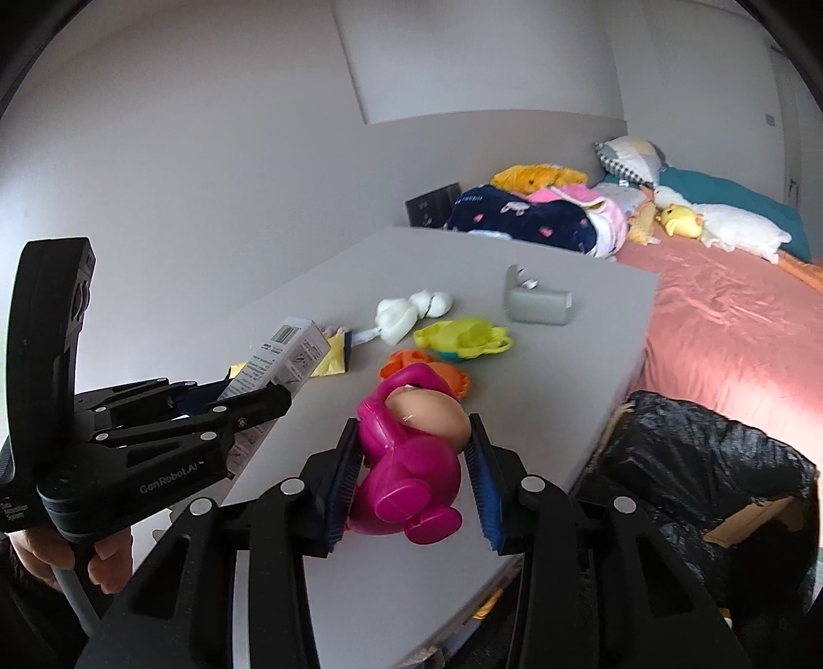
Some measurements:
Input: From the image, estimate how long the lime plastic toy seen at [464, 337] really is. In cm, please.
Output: Approx. 7.3 centimeters.
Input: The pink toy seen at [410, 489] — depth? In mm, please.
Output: Approx. 79 millimeters.
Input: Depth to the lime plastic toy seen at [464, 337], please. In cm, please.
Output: Approx. 22.8 centimeters.
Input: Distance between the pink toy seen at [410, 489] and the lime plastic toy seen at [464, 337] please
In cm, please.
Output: Approx. 16.0 centimeters.
